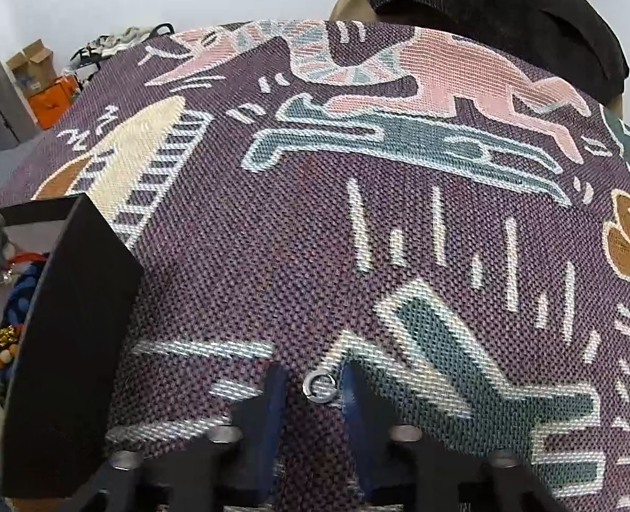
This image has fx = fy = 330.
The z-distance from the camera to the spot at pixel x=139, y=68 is 29.3cm.
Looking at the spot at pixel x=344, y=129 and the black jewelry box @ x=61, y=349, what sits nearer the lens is the black jewelry box @ x=61, y=349.
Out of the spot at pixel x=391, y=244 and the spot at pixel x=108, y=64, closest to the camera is the spot at pixel x=391, y=244.
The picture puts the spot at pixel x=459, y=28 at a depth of 36.7cm.
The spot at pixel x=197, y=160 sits 19.7cm from the camera.
